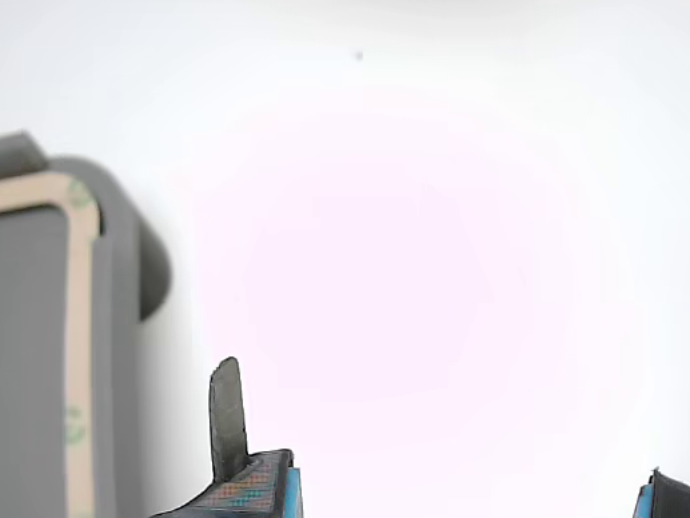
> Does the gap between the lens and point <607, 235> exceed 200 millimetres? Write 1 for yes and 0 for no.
1
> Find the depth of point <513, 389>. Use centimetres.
Roughly 30.8 centimetres.
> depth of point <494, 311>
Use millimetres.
Roughly 318 millimetres.
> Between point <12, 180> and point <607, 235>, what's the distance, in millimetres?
Roughly 211 millimetres.
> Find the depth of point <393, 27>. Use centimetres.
Roughly 36.1 centimetres.
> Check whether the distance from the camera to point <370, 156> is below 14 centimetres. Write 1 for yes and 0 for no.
0
